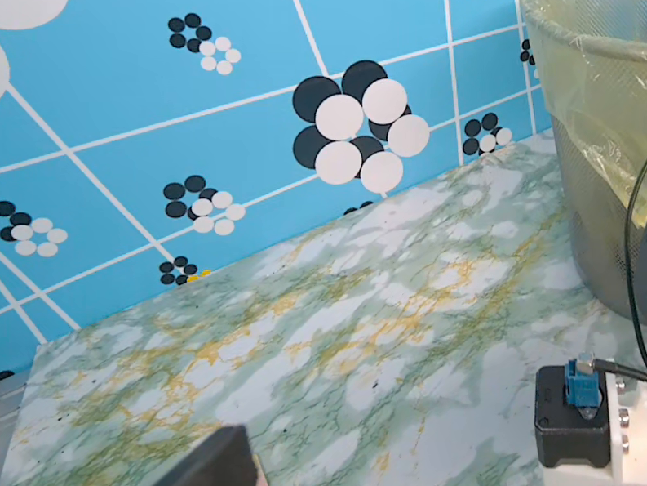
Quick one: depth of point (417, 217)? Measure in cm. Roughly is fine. about 71 centimetres
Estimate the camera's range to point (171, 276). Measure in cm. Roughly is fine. about 76 centimetres
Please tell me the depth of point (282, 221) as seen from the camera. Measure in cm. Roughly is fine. about 75 centimetres
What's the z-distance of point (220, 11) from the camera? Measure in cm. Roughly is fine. about 60 centimetres
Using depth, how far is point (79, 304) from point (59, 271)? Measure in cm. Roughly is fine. about 5 centimetres
